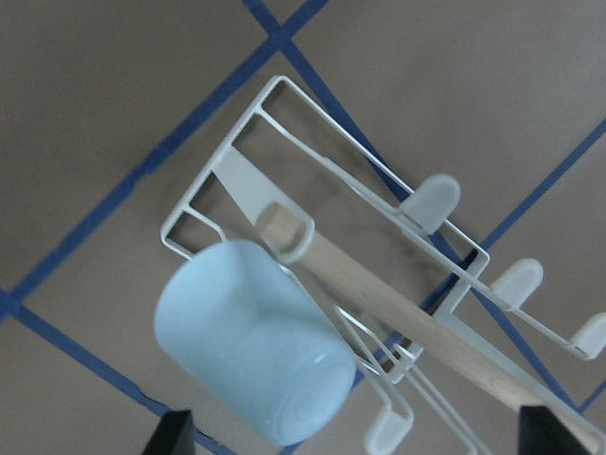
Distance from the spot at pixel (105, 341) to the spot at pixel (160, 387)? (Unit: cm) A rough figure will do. ~5 centimeters
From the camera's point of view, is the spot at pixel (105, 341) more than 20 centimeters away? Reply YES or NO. YES
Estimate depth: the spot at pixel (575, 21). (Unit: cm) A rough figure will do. ~41 centimeters
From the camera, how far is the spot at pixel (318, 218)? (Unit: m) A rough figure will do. ~0.39 meters
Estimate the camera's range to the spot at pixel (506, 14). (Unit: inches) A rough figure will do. ~15 inches
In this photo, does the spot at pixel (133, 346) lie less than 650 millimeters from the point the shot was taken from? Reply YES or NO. YES
